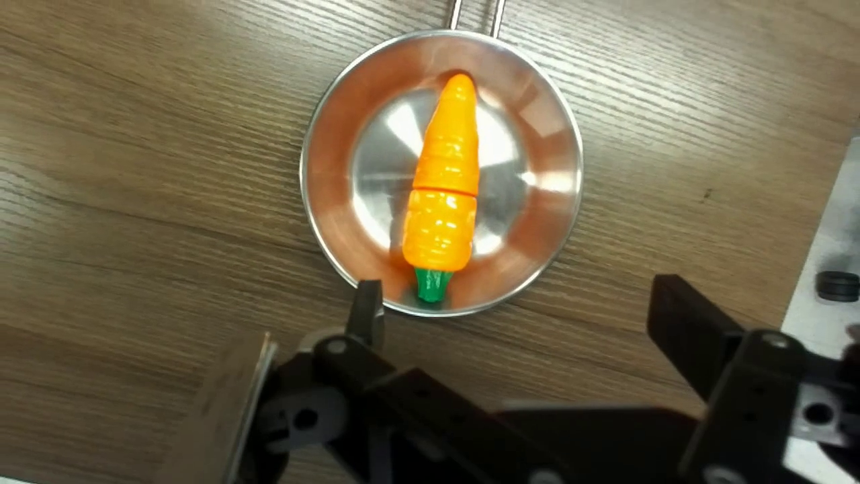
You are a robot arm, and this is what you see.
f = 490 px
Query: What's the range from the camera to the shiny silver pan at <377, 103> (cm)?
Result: Approx. 25.3 centimetres.
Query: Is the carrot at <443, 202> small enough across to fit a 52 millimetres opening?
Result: Yes.
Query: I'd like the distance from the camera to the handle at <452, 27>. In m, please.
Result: Approx. 0.241 metres.
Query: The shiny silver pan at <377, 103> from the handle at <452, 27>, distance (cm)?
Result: Approx. 5.2 centimetres.
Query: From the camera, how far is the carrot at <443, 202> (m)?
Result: Approx. 0.235 metres.
